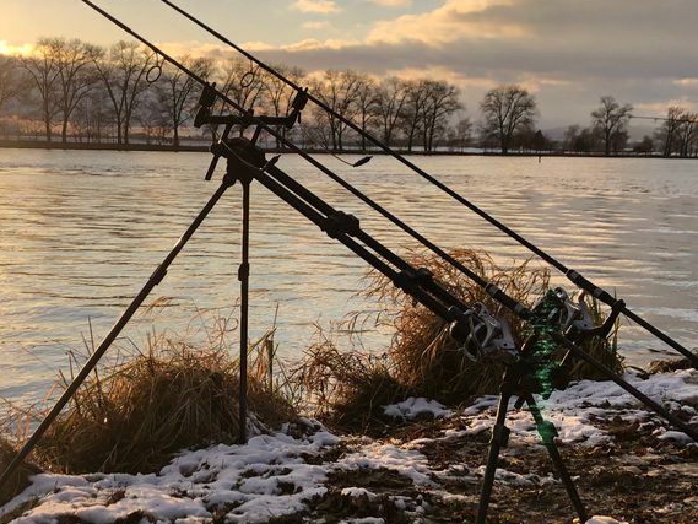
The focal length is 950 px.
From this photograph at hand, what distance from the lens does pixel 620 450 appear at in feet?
23.1

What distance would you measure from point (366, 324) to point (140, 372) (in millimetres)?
6773

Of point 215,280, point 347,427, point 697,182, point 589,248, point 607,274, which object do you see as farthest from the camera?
point 697,182

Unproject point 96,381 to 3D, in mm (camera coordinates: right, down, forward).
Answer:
(-1929, 911, 7058)

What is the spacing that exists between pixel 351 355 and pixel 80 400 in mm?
3926

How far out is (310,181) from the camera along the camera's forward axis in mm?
59371

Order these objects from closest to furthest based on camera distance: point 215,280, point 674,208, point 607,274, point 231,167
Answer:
1. point 231,167
2. point 215,280
3. point 607,274
4. point 674,208

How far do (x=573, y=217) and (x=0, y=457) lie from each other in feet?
110

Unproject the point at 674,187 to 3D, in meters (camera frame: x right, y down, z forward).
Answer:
(21.10, -4.85, 66.94)

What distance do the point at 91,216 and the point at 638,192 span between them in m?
38.0

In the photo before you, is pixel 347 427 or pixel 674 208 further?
pixel 674 208

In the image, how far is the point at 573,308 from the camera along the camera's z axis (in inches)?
182

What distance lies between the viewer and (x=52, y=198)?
128 feet

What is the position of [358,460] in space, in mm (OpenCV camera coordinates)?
(56, 1362, 6543)

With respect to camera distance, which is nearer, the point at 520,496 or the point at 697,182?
the point at 520,496

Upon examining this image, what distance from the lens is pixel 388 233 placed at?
94.3 ft

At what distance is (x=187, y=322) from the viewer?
42.9 feet

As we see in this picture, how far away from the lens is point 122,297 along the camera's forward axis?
15523 millimetres

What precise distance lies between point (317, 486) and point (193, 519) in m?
0.91

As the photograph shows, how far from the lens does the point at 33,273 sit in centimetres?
1819

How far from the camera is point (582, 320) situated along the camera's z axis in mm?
4707

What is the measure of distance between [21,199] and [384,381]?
31961 millimetres

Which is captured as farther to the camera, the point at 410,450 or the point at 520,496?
the point at 410,450
